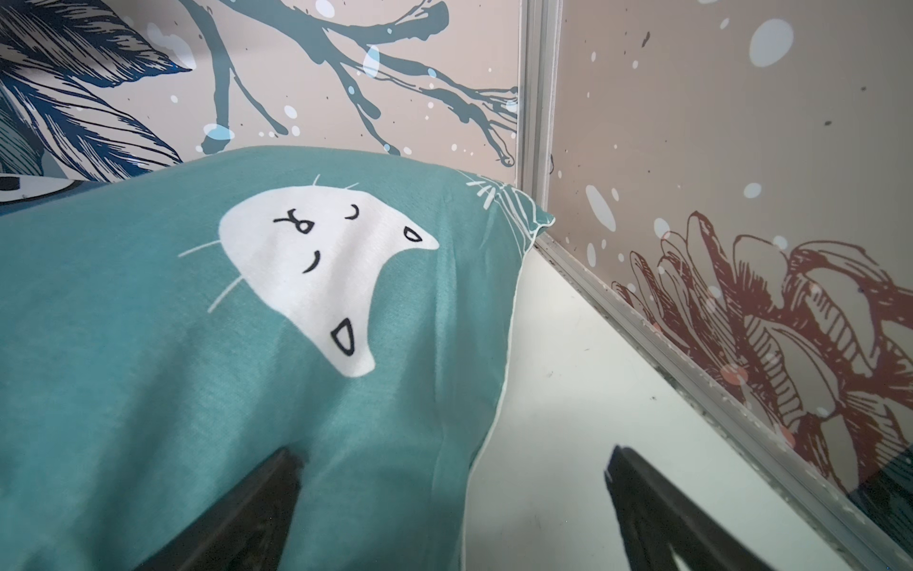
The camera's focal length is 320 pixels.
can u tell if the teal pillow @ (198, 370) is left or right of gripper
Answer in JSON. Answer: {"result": "left"}
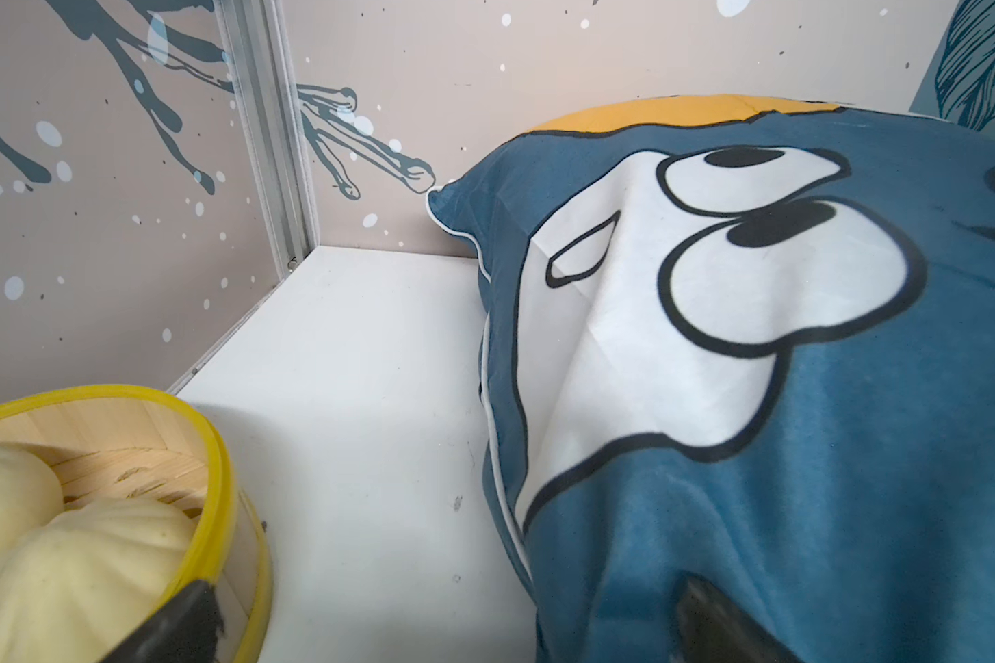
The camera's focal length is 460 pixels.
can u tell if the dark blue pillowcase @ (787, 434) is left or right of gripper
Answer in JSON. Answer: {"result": "right"}
